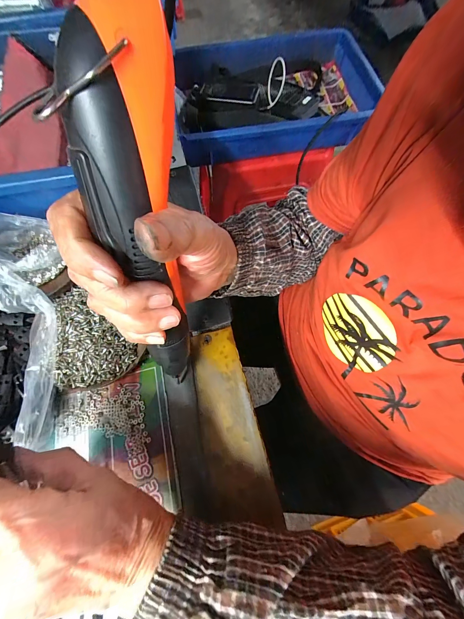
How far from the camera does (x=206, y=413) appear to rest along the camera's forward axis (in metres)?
0.236

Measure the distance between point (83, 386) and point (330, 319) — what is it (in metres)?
0.248

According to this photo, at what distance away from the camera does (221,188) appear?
1.868 ft

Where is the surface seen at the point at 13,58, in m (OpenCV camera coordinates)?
(-0.273, -0.314, 0.315)

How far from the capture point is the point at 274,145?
50.6 centimetres

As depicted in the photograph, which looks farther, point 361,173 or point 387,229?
point 361,173

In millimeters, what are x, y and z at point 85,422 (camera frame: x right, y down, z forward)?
(-135, 104, 234)

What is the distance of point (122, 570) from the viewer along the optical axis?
0.424ft

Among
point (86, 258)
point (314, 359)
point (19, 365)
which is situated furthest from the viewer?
point (314, 359)

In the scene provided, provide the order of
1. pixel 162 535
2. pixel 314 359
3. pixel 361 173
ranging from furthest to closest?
pixel 314 359, pixel 361 173, pixel 162 535

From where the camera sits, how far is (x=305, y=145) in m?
0.524

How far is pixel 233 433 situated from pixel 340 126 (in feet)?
1.903

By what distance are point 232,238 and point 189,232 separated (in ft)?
0.295

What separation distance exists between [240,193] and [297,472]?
55.5 cm

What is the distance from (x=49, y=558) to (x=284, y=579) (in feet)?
0.387

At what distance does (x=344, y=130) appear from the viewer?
0.503 meters

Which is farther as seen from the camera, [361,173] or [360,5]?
[360,5]

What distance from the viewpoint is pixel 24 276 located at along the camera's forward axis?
25.6cm

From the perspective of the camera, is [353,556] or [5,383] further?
[5,383]

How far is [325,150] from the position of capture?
0.541m

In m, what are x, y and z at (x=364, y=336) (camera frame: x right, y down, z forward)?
(0.121, 0.025, 0.228)

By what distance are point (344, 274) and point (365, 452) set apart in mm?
246

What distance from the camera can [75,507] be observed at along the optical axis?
12.7 centimetres
